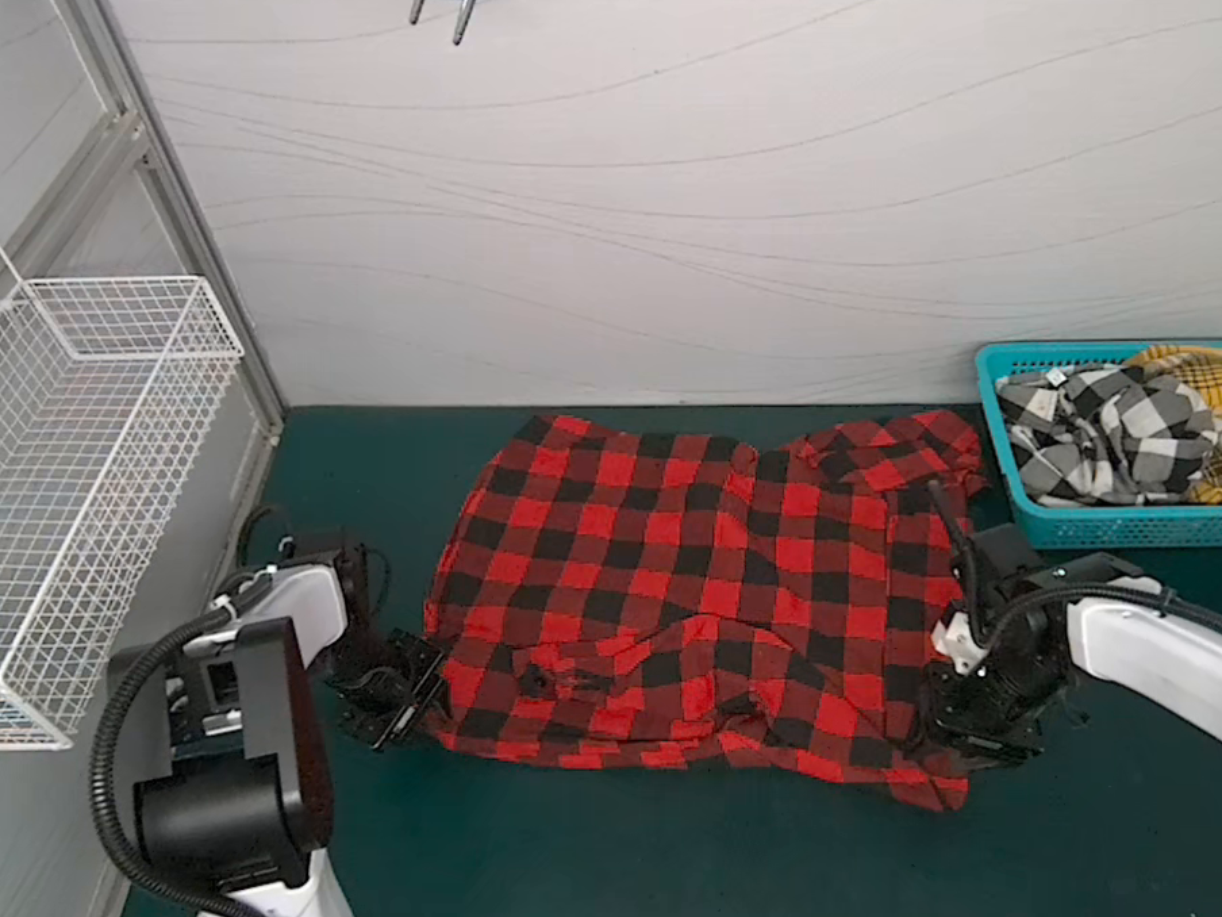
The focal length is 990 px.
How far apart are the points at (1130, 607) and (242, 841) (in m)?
0.538
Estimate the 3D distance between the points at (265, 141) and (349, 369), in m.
0.309
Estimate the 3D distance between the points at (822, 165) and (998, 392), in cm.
34.0
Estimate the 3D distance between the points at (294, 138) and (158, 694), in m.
0.676
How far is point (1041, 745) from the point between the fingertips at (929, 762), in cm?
11.2
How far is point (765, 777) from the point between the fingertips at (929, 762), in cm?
15.1
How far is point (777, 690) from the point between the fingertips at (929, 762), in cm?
15.6
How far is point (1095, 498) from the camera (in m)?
1.082
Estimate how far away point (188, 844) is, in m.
0.499
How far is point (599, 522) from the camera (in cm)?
112.5
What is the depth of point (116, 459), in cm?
65.1
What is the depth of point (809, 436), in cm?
119.1
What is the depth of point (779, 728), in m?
0.927
